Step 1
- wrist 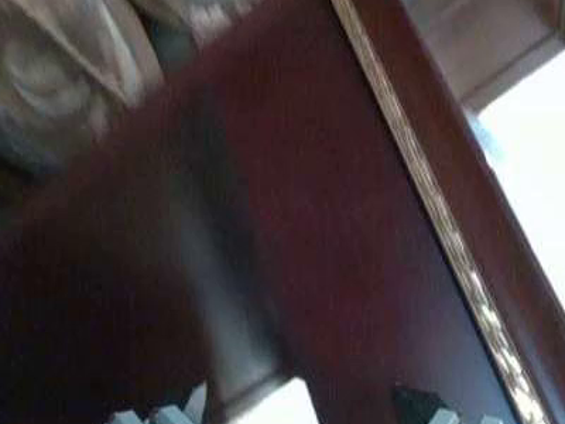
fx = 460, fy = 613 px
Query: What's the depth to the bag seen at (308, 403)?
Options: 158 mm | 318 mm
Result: 318 mm
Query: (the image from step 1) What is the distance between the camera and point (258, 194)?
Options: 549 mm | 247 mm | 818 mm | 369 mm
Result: 369 mm
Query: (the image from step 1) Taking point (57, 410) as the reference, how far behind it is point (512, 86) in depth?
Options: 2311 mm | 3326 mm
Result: 2311 mm
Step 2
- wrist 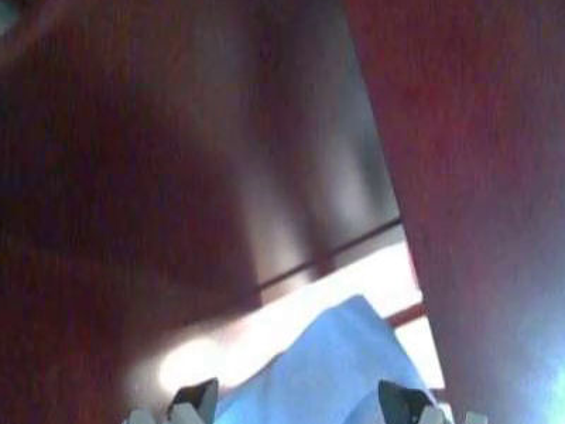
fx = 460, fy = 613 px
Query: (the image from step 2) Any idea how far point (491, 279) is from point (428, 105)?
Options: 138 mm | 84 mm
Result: 84 mm
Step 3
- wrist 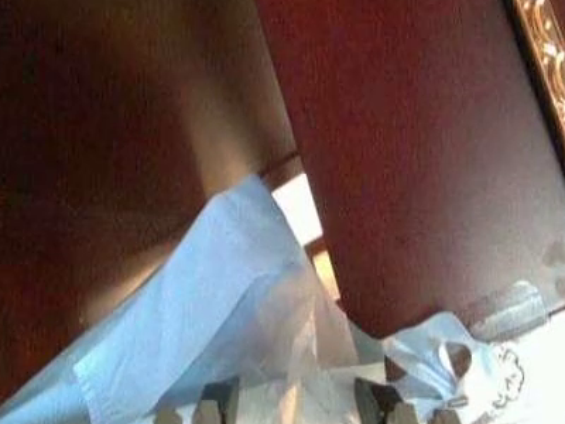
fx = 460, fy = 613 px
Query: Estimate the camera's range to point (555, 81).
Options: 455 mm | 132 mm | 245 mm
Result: 245 mm
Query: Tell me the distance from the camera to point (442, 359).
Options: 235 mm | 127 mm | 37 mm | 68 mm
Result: 235 mm
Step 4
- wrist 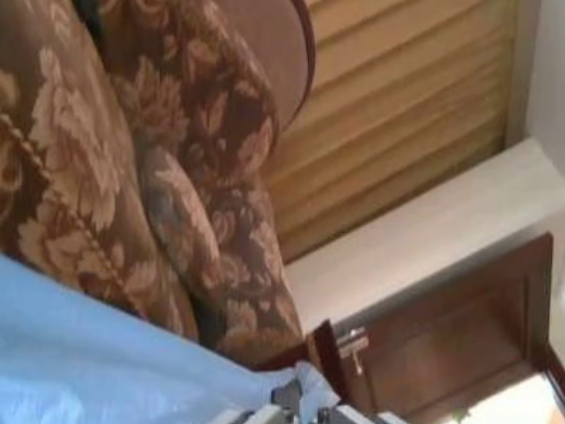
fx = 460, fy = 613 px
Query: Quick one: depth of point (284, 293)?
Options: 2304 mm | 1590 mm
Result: 1590 mm
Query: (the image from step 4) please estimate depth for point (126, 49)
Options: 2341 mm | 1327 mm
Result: 1327 mm
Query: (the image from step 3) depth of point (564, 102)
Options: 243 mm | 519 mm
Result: 243 mm
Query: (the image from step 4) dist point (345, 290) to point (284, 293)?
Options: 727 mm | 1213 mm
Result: 1213 mm
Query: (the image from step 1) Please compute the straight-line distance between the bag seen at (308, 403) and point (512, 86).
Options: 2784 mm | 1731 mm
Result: 2784 mm
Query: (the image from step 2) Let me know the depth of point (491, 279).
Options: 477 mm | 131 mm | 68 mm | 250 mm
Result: 250 mm
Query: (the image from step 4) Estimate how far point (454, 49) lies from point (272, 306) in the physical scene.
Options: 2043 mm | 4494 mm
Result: 2043 mm
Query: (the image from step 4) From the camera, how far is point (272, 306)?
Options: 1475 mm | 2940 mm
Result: 1475 mm
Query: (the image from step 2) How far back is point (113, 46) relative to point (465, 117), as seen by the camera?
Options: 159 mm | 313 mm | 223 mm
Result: 159 mm
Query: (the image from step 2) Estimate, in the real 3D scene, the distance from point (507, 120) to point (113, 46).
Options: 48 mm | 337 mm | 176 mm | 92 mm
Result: 337 mm
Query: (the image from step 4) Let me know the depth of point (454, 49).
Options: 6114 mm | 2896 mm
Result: 2896 mm
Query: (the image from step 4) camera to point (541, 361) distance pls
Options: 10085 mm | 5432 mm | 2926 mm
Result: 2926 mm
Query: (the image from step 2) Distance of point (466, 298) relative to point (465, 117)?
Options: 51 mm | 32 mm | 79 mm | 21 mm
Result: 79 mm
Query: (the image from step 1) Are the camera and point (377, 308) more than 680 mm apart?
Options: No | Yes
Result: No
